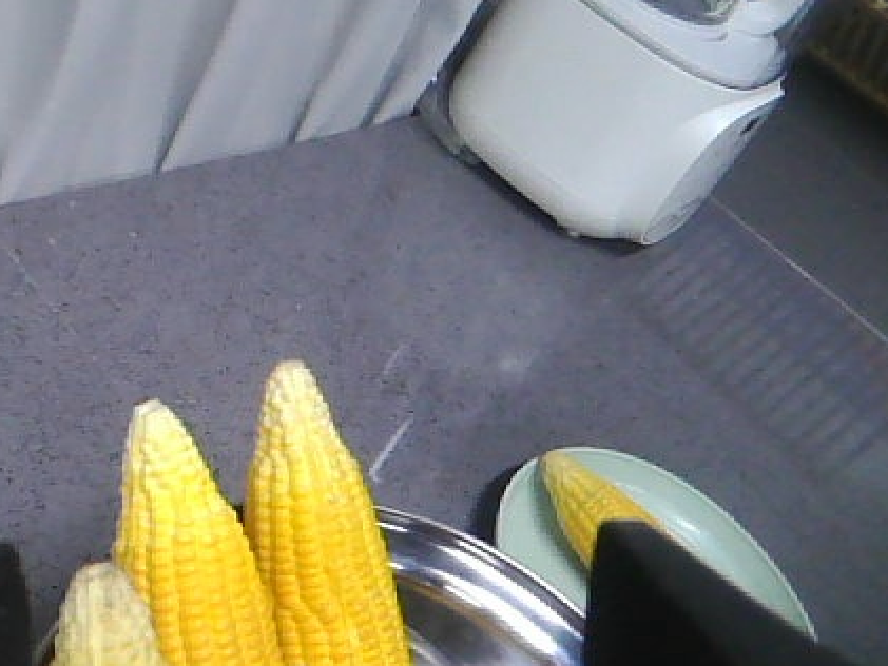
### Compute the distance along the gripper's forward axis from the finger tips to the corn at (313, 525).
17.6 cm

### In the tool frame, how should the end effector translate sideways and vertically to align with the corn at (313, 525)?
right 0.5 cm / down 9.9 cm

